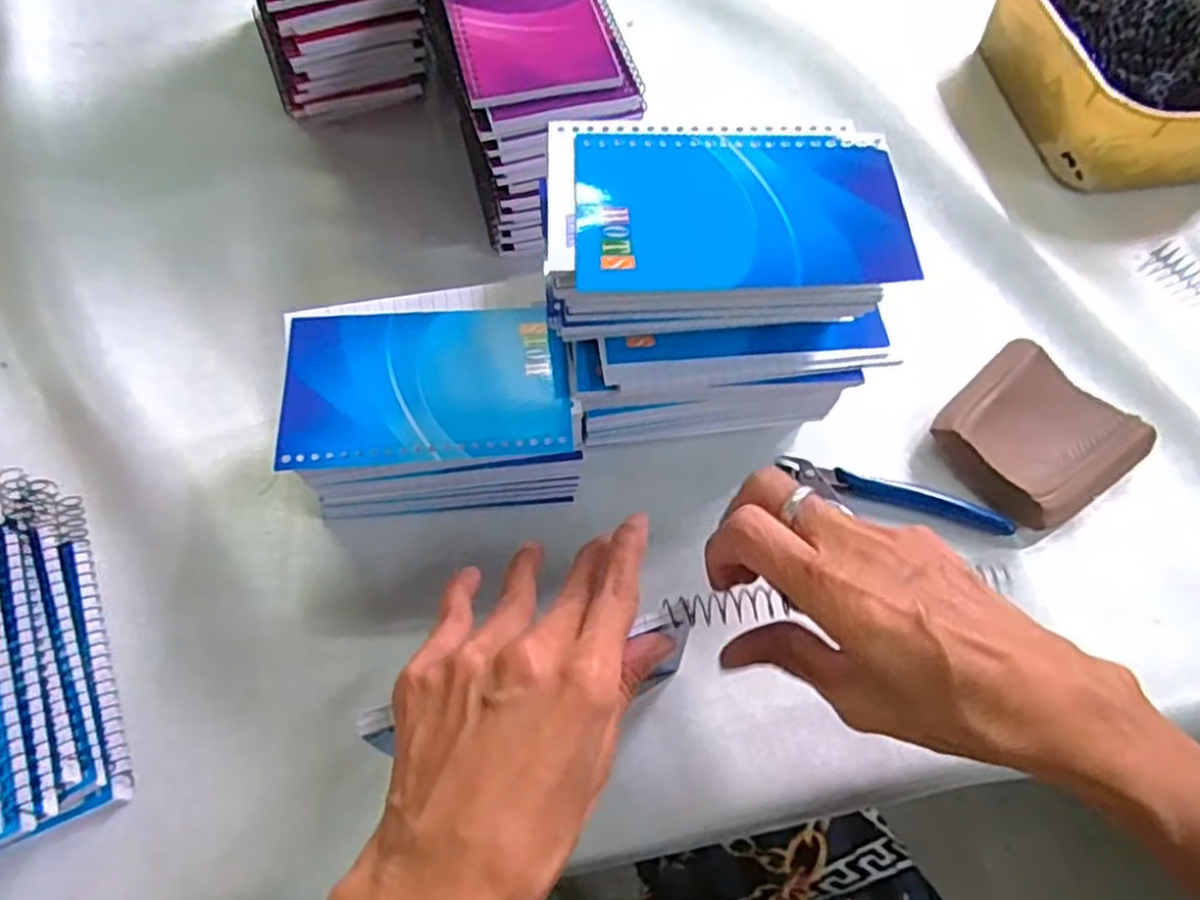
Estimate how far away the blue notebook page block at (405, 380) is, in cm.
34.3
